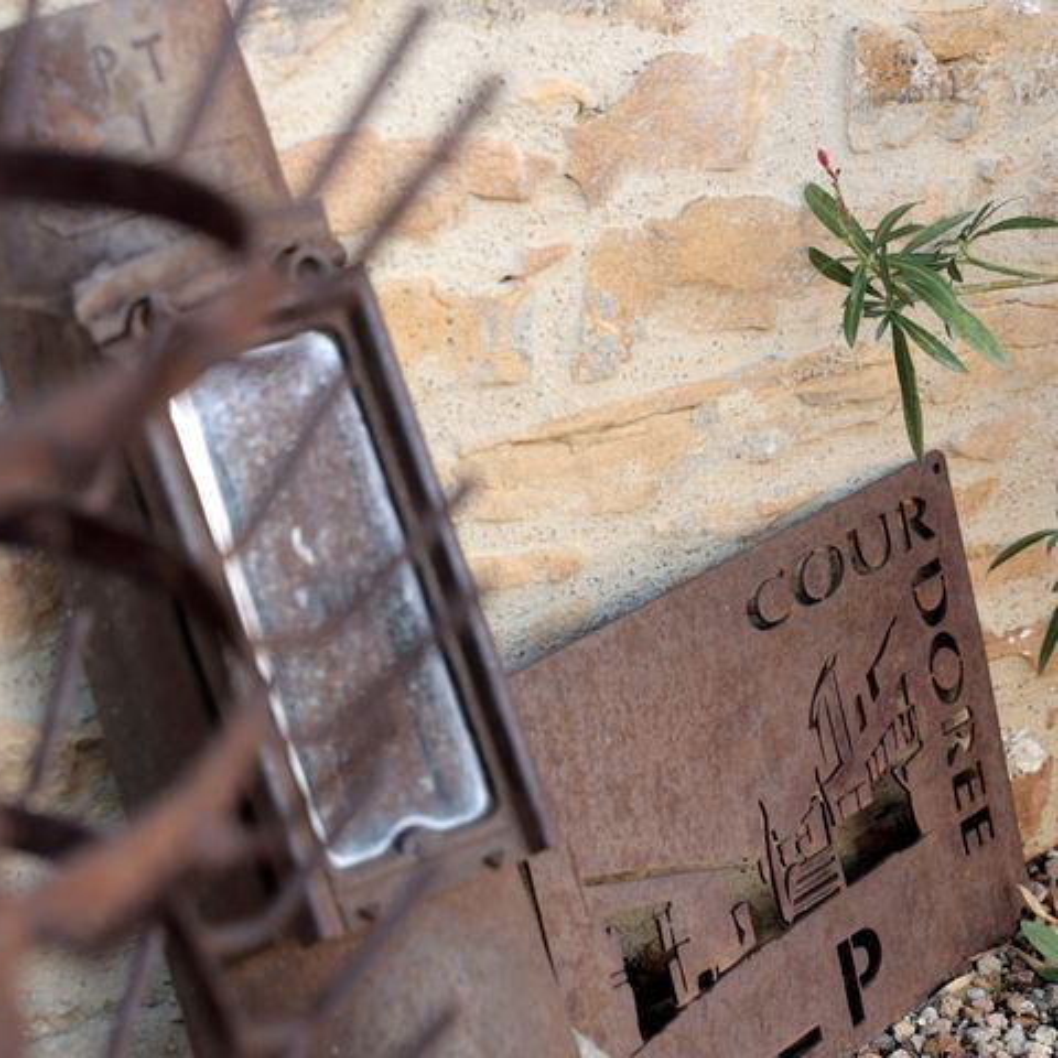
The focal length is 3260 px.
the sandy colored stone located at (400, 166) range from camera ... 2.50m.
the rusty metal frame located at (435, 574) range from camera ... 2.15m.
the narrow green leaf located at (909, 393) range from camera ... 2.71m.
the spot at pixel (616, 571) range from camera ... 2.69m.
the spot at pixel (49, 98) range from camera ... 2.16m.
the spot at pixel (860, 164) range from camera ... 2.78m.
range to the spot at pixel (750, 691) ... 2.72m.
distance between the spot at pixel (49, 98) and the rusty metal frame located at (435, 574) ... 0.40m.
